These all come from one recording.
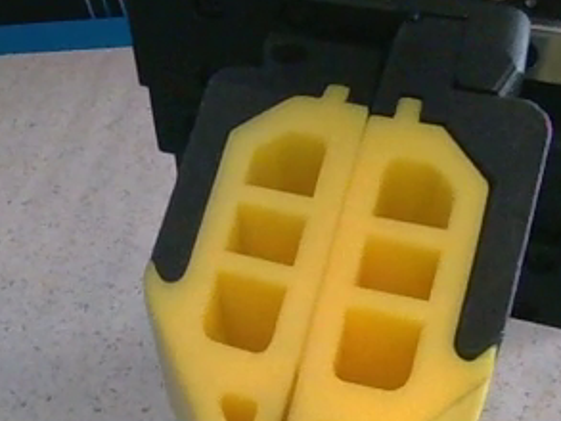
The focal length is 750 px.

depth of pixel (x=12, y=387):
477 mm
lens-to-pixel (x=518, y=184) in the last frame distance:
105 mm
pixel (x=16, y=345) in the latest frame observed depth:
502 mm
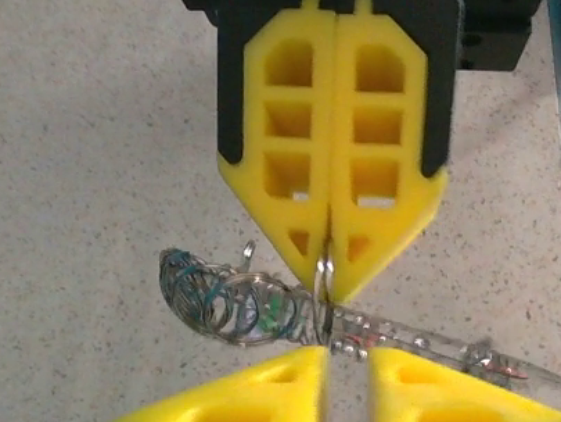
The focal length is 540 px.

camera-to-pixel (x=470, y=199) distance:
364 mm
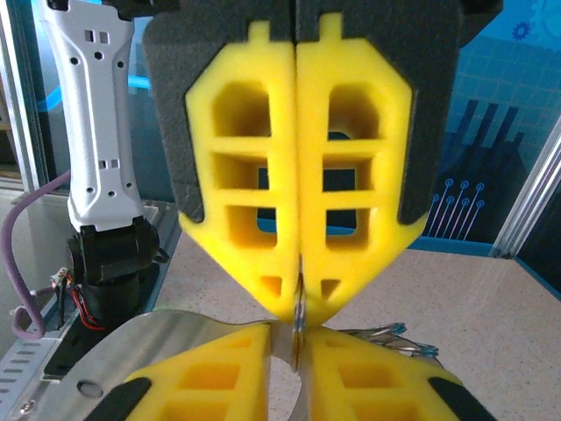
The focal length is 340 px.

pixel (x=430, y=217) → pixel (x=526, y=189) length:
210 mm
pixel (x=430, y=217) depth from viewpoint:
777 mm
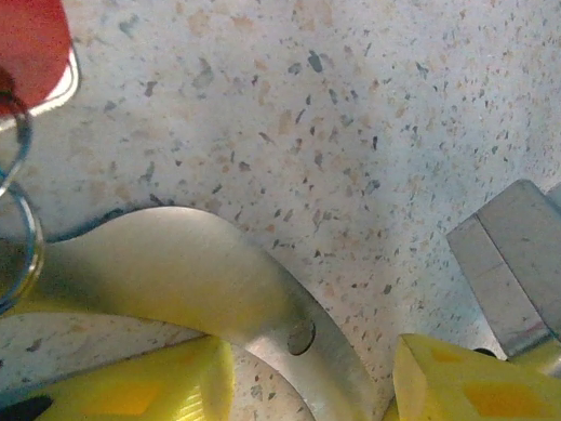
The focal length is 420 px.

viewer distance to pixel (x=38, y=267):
66 mm
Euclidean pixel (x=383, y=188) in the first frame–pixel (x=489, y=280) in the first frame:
20 mm
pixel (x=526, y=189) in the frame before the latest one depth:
747 mm
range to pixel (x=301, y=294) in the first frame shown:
102 mm
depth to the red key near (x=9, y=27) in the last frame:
55 mm
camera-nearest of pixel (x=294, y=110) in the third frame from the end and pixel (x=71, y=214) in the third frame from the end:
pixel (x=294, y=110) in the third frame from the end
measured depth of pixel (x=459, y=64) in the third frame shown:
629 mm
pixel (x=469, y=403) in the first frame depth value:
96 mm
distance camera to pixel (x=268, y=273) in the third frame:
75 mm
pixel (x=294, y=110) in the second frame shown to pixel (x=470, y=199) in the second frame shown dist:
281 mm
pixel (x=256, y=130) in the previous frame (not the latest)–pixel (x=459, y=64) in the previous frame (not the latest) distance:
696 mm
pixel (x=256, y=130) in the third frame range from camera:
76 mm
